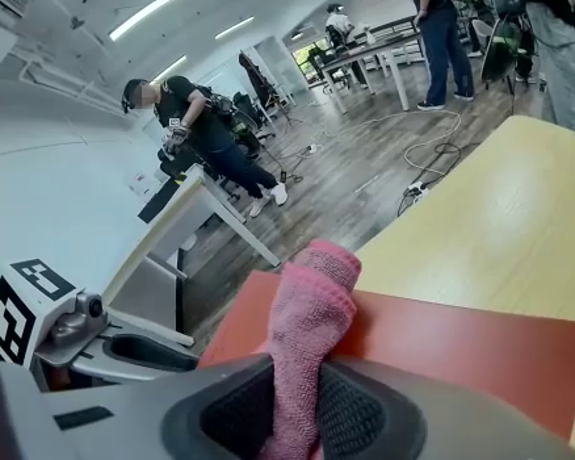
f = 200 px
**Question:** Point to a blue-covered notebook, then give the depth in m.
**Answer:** I can't spot any blue-covered notebook.

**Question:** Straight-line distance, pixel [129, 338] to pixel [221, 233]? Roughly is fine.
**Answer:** about 2.24 m

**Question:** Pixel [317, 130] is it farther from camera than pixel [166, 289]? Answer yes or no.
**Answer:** yes

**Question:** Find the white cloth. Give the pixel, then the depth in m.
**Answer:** I can't tell, because I don't see any white cloth.

